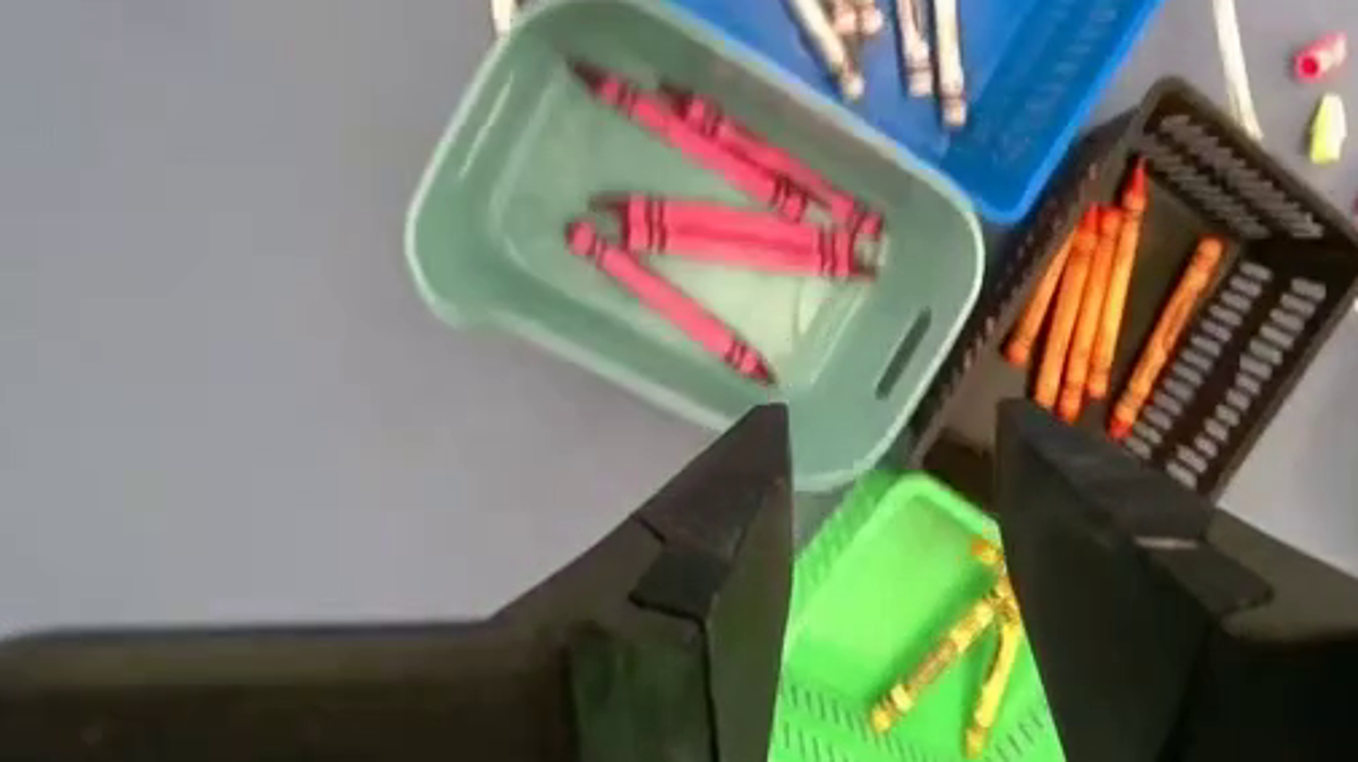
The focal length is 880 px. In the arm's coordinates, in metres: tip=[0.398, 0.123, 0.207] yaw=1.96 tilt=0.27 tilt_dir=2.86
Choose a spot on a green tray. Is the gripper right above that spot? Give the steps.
Green tray: pixel (538, 148)
Spot straight below the gripper: (741, 274)
Offset right in the picture ≈ -0.068 m
Offset up in the picture ≈ 0.043 m
Picture right, in the arm's axes = (cos(yaw), sin(yaw)) = (cos(1.96), sin(1.96)) = (-0.379, 0.925)
Picture up, in the arm's axes = (-sin(yaw), cos(yaw)) = (-0.925, -0.379)
Move = offset right × picture right + offset up × picture up = -0.068 × (-0.379, 0.925) + 0.043 × (-0.925, -0.379) = (-0.014, -0.079) m
Goal = tip + move = (0.398, 0.123) + (-0.014, -0.079) = (0.384, 0.044) m
Length of the move = √((-0.014)² + (-0.079)²) = 0.080 m
Lined up (within 0.02 m)? 0.080 ≥ 0.02, so no
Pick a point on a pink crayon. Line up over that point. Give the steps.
Pink crayon: pixel (669, 304)
Spot straight below the gripper: (741, 274)
Offset right in the picture ≈ -0.025 m
Offset up in the picture ≈ -0.009 m
Picture right, in the arm's axes = (cos(yaw), sin(yaw)) = (cos(1.96), sin(1.96)) = (-0.379, 0.925)
Picture up, in the arm's axes = (-sin(yaw), cos(yaw)) = (-0.925, -0.379)
Move = offset right × picture right + offset up × picture up = -0.025 × (-0.379, 0.925) + (-0.009) × (-0.925, -0.379) = (0.018, -0.020) m
Goal = tip + move = (0.398, 0.123) + (0.018, -0.020) = (0.416, 0.103) m
Length of the move = √(0.018² + (-0.020)²) = 0.027 m
Already lined up (within 0.02 m)? 0.027 ≥ 0.02, so no
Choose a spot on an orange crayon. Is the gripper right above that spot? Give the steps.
Orange crayon: pixel (1200, 269)
Spot straight below the gripper: (741, 274)
Offset right in the picture ≈ 0.180 m
Offset up in the picture ≈ 0.000 m
Picture right, in the arm's axes = (cos(yaw), sin(yaw)) = (cos(1.96), sin(1.96)) = (-0.379, 0.925)
Picture up, in the arm's axes = (-sin(yaw), cos(yaw)) = (-0.925, -0.379)
Move = offset right × picture right + offset up × picture up = 0.180 × (-0.379, 0.925) + 0.000 × (-0.925, -0.379) = (-0.068, 0.167) m
Goal = tip + move = (0.398, 0.123) + (-0.068, 0.167) = (0.330, 0.290) m
Length of the move = √((-0.068)² + 0.167²) = 0.180 m
Lined up (within 0.02 m)? 0.180 ≥ 0.02, so no
